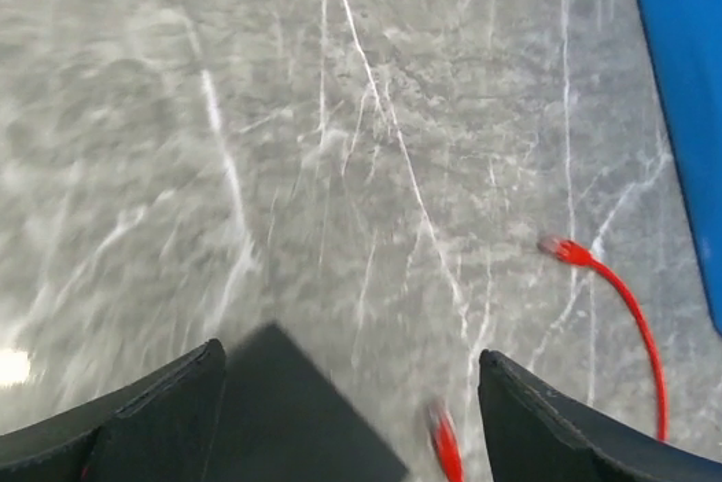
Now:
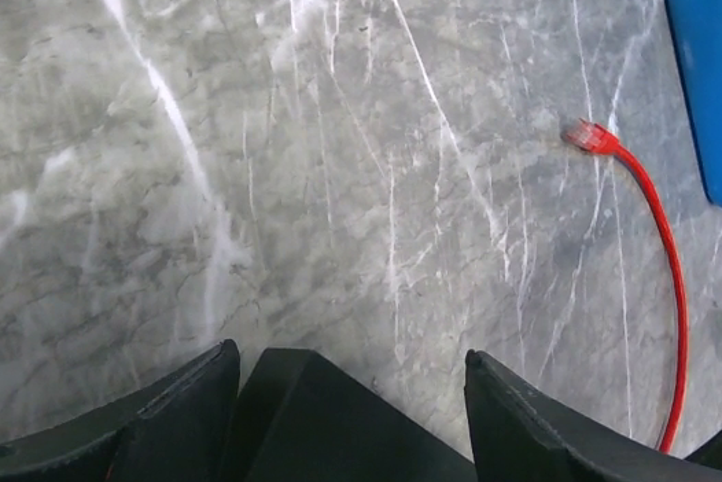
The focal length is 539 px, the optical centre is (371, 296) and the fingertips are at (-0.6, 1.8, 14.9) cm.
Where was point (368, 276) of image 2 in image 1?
[341, 302]
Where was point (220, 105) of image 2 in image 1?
[262, 181]
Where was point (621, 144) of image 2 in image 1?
[598, 260]
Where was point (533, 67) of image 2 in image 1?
[516, 193]
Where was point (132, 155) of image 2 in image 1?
[205, 199]
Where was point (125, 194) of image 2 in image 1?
[195, 218]
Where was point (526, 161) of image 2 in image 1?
[497, 256]
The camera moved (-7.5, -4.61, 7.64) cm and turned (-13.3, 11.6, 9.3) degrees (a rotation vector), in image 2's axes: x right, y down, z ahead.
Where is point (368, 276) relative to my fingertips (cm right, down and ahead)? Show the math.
Match in image 1: (341, 302)
Lens distortion: small
Corrected for the turn = (341, 302) rotated by (13.3, -11.6, -9.3) degrees = (218, 188)
Disparity in x = 218 - 368 = -150 px
Pixels from centre = 218 - 371 = -153 px
Depth = (focal length * move right - pixels from centre * move ahead) / disparity = (539 * (-7.5) - (-153) * 7.64) / (-150) = (-4042.5 - (-1168.92)) / (-150) = -2873.58 / (-150) = 19.2 cm
Right of the camera = (x - centre x) * depth / focal length = (368 - 371) * 19.2 / 539 = -0.1 cm
Down from the camera = (y - centre y) * depth / focal length = (276 - 296) * 19.2 / 539 = -0.7 cm
From the fingertips = (right, down, depth) - fingertips = (-0.1, -0.7, 19.2) - (-0.6, 1.8, 14.9) = (0.5, -2.5, 4.3) cm
Between the fingers? no
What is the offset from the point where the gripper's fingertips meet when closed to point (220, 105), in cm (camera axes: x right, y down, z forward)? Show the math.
Match in image 1: (262, 181)
Lens distortion: small
Corrected for the turn = (262, 181) rotated by (13.3, -11.6, -9.3) degrees = (96, 60)
Disparity in x = 96 - 220 = -124 px
Pixels from centre = 96 - 371 = -275 px
Depth = (focal length * move right - pixels from centre * move ahead) / disparity = (539 * (-7.5) - (-275) * 7.64) / (-124) = (-4042.5 - (-2101)) / (-124) = -1941.5 / (-124) = 15.7 cm
Right of the camera = (x - centre x) * depth / focal length = (220 - 371) * 15.7 / 539 = -4.4 cm
Down from the camera = (y - centre y) * depth / focal length = (105 - 296) * 15.7 / 539 = -5.6 cm
From the fingertips = (right, down, depth) - fingertips = (-4.4, -5.6, 15.7) - (-0.6, 1.8, 14.9) = (-3.8, -7.4, 0.8) cm
Between the fingers? no
